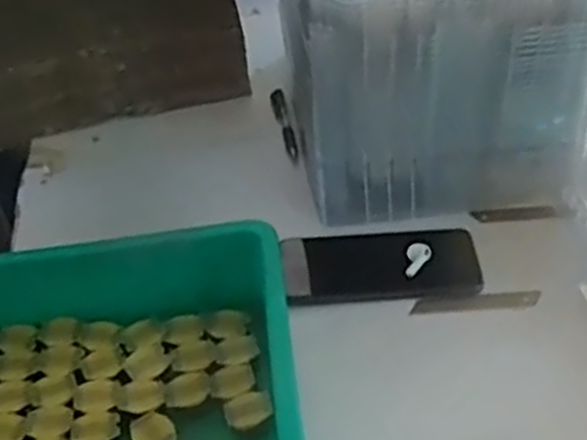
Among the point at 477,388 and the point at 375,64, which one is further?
the point at 375,64

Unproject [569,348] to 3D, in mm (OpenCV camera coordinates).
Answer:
(195, 90, 533)

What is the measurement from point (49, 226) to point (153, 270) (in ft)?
0.645

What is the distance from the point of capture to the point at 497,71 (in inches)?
24.36

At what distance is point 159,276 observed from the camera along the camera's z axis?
0.566m

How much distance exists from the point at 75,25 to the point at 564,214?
1.596 ft

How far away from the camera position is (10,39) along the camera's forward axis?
76.8cm

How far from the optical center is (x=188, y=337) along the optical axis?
1.814 ft

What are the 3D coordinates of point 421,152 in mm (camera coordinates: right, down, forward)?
(107, -55, 656)

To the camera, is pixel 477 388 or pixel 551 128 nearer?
pixel 477 388

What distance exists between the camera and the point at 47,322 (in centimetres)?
57.1

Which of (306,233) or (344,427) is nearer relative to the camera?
(344,427)

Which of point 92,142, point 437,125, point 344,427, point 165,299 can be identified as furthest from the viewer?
point 92,142

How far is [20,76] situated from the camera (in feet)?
2.585

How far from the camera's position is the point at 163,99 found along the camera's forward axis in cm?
86.0

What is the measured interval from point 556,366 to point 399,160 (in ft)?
0.729

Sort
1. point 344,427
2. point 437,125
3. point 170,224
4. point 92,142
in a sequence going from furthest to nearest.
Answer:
point 92,142 > point 170,224 > point 437,125 > point 344,427

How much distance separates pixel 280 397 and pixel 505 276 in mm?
255

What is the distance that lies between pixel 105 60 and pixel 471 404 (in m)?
0.510

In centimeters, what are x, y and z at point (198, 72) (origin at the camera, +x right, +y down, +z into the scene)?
(-9.8, -15.1, 84.2)

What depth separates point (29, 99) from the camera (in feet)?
2.643

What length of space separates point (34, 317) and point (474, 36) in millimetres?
385

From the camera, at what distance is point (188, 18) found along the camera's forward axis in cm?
80.1
